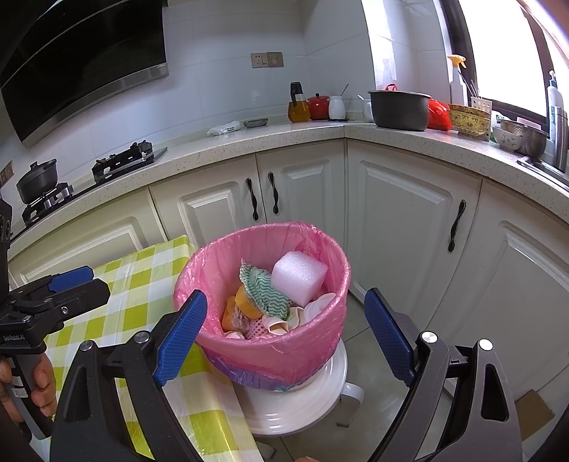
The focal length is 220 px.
The depth gap between the spot at pixel column 187, row 376 and the farther spot at pixel column 375, row 121 is 12.0 in.
The depth gap between the white stool @ column 298, row 398 and the farther spot at pixel column 244, row 165 is 10.0 in.
The depth gap between the spot at pixel column 240, row 304 and the farther spot at pixel column 285, row 91 is 25.3 in.
The depth gap between the spot at pixel column 378, row 204 and the farther spot at pixel column 238, row 60 is 8.5 in.
The 3D distance between the white stool @ column 298, row 398 and the spot at pixel column 187, row 376 comes to 7.8 in.
Going straight from the spot at pixel column 244, row 165 to the spot at pixel column 240, row 304 covers 14.3 in.
